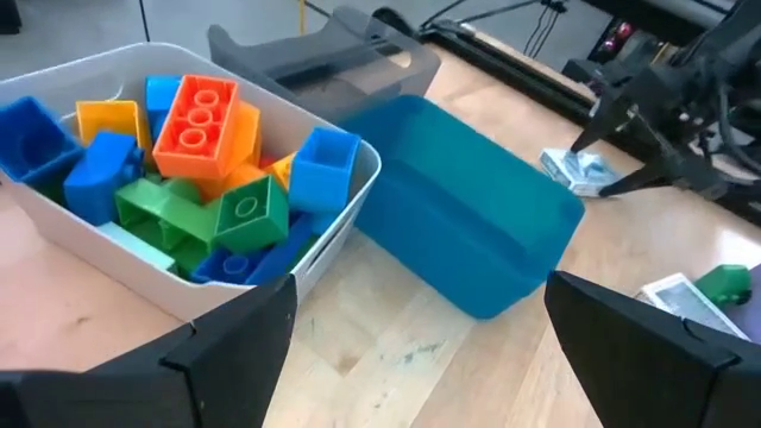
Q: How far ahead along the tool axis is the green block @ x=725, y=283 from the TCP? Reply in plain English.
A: The forward distance from the fingertips along the gripper's axis to the green block @ x=725, y=283 is 0.203 m.
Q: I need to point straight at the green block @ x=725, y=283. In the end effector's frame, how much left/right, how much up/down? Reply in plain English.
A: In gripper coordinates, pointing the fingers straight at the green block @ x=725, y=283 calls for a shift of 0.293 m to the right and 0.115 m down.
